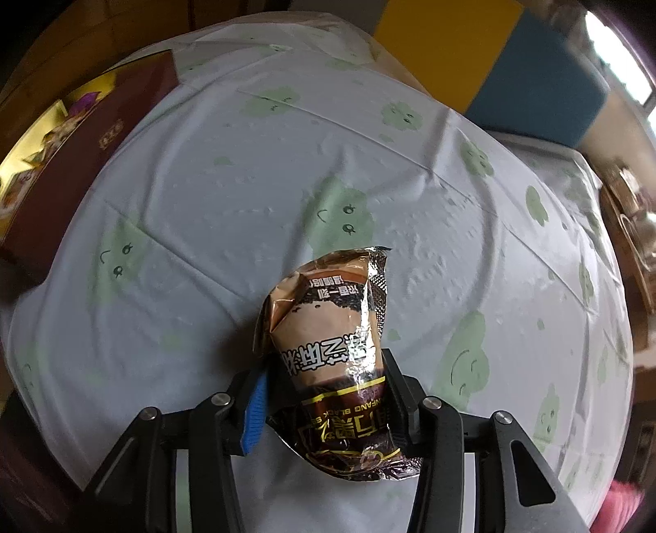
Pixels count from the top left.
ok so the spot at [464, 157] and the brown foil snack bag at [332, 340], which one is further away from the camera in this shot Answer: The spot at [464, 157], it's more distant.
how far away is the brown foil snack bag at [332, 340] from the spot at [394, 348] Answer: About 5.6 cm, straight-line.
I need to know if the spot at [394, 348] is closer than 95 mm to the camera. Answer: No
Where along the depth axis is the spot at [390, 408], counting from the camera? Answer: About 8.5 cm from the camera.
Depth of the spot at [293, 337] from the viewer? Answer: It's roughly 9.3 cm from the lens.
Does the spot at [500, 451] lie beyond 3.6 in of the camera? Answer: No
